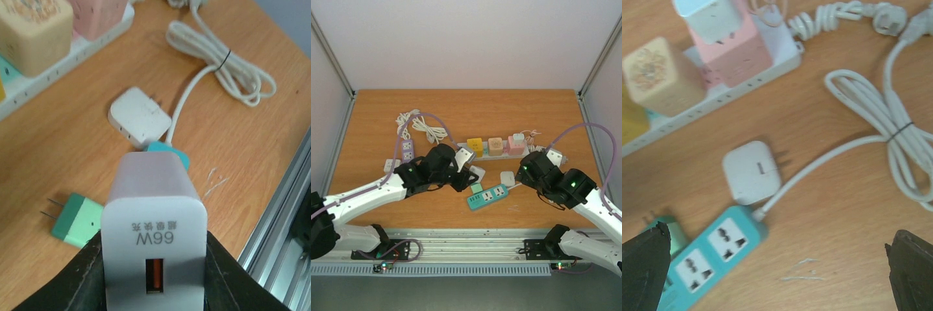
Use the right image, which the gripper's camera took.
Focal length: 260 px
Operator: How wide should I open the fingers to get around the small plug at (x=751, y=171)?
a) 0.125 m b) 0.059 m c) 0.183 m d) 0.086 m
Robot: b) 0.059 m
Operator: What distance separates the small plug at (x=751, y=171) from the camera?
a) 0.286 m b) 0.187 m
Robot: a) 0.286 m
